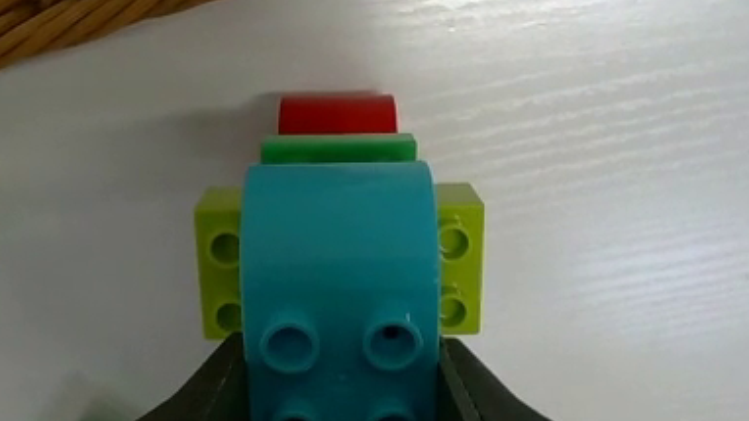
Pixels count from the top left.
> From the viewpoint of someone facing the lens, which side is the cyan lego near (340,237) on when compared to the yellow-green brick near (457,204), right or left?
right
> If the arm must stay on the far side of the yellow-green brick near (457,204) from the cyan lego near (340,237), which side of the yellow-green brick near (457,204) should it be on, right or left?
right
